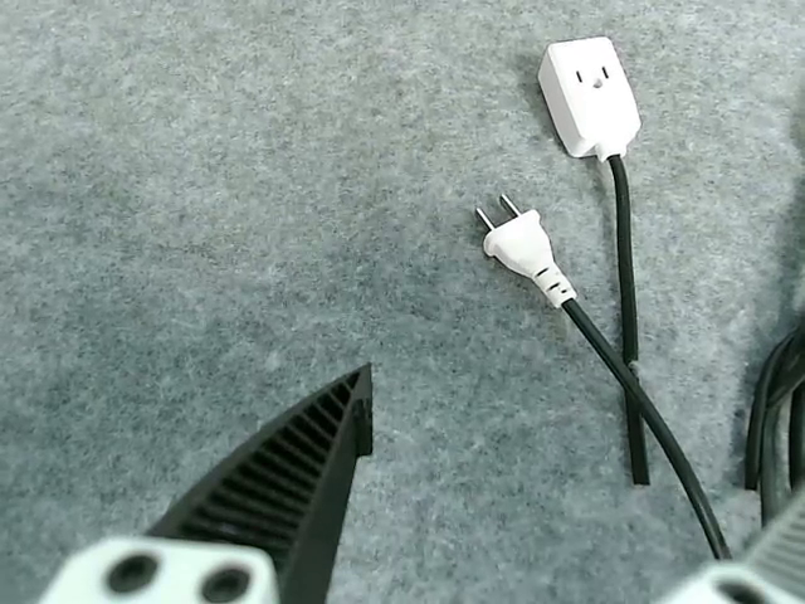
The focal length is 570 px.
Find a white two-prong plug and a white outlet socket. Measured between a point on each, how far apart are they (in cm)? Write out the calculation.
White two-prong plug: at (518, 238), depth ≈ 21.8 cm
White outlet socket: at (588, 96), depth ≈ 23.8 cm
Offset across the image ≈ 7.0 cm
Depth offset = 23.8 - 21.8 = 2.0 cm
Total distance = √(offset across the image² + depth offset²) = √(7.0² + 2.0²) = 7.3 cm
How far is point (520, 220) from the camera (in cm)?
22.0
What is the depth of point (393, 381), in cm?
20.8
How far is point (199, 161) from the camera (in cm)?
24.3
